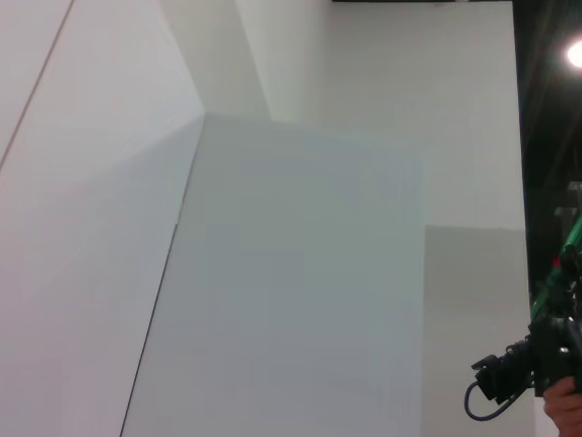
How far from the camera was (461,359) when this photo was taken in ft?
5.930

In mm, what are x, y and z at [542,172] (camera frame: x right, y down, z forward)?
(1890, -348, 4658)

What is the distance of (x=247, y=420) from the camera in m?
0.820

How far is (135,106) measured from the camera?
81.5 centimetres

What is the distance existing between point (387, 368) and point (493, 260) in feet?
3.917

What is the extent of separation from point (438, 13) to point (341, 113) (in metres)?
0.639

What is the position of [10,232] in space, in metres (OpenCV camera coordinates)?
(-0.254, 0.012, 0.568)

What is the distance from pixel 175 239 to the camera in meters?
0.953

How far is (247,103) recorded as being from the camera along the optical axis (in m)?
1.388

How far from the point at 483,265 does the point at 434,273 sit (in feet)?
0.506

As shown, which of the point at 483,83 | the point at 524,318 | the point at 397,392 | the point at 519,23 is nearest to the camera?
the point at 397,392

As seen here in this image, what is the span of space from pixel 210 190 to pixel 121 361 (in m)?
0.317

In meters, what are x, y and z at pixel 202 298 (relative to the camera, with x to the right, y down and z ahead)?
(-0.129, 0.116, 0.906)

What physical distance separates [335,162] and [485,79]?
150.6 centimetres

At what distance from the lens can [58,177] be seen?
642mm

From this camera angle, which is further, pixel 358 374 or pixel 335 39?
pixel 335 39

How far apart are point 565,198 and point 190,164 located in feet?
14.597

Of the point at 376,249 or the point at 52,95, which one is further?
the point at 376,249

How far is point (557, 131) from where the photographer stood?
4.215 metres

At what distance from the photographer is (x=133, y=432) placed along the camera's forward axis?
0.811 metres

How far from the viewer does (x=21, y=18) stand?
1.880ft

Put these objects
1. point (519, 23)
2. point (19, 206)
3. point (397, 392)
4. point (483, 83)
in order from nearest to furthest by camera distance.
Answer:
point (19, 206) < point (397, 392) < point (483, 83) < point (519, 23)

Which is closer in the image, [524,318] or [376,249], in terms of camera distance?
[376,249]
